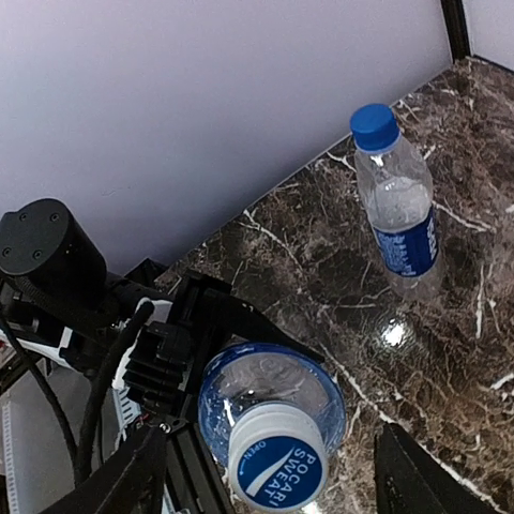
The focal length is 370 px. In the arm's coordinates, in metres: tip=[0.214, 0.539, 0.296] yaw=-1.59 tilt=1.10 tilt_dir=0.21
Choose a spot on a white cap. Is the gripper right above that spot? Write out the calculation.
White cap: at (276, 454)
Spot straight below the gripper: (271, 443)
Gap right in the image ≈ 0.001 m
Gap up in the image ≈ -0.003 m
Image right, in the arm's axes = (cos(yaw), sin(yaw)) = (cos(-1.59), sin(-1.59)) = (-0.019, -1.000)
Image up, in the arm's axes = (-sin(yaw), cos(yaw)) = (1.000, -0.019)
Move = gap right * image right + gap up * image up = 0.001 * (-0.019, -1.000) + (-0.003) * (1.000, -0.019) = (-0.003, -0.001) m
Goal = tip + move = (0.214, 0.539) + (-0.003, -0.001) = (0.211, 0.538) m
Length of the move = sqrt((-0.003)^2 + (-0.001)^2) = 0.003 m
Lined up (within 0.02 m)? 0.003 < 0.02, so yes
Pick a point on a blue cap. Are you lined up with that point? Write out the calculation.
Blue cap: at (374, 127)
Spot straight below the gripper: (271, 443)
Gap right in the image ≈ 0.050 m
Gap up in the image ≈ 0.175 m
Image right, in the arm's axes = (cos(yaw), sin(yaw)) = (cos(-1.59), sin(-1.59)) = (-0.019, -1.000)
Image up, in the arm's axes = (-sin(yaw), cos(yaw)) = (1.000, -0.019)
Move = gap right * image right + gap up * image up = 0.050 * (-0.019, -1.000) + 0.175 * (1.000, -0.019) = (0.174, -0.053) m
Goal = tip + move = (0.214, 0.539) + (0.174, -0.053) = (0.388, 0.486) m
Length of the move = sqrt(0.174^2 + (-0.053)^2) = 0.182 m
Lined up (within 0.02 m)? 0.182 >= 0.02, so no
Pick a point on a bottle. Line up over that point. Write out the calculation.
Bottle: at (272, 407)
Spot straight below the gripper: (271, 443)
Gap right in the image ≈ -0.003 m
Gap up in the image ≈ 0.013 m
Image right, in the arm's axes = (cos(yaw), sin(yaw)) = (cos(-1.59), sin(-1.59)) = (-0.019, -1.000)
Image up, in the arm's axes = (-sin(yaw), cos(yaw)) = (1.000, -0.019)
Move = gap right * image right + gap up * image up = -0.003 * (-0.019, -1.000) + 0.013 * (1.000, -0.019) = (0.013, 0.003) m
Goal = tip + move = (0.214, 0.539) + (0.013, 0.003) = (0.227, 0.542) m
Length of the move = sqrt(0.013^2 + 0.003^2) = 0.013 m
Already lined up (within 0.02 m)? 0.013 < 0.02, so yes
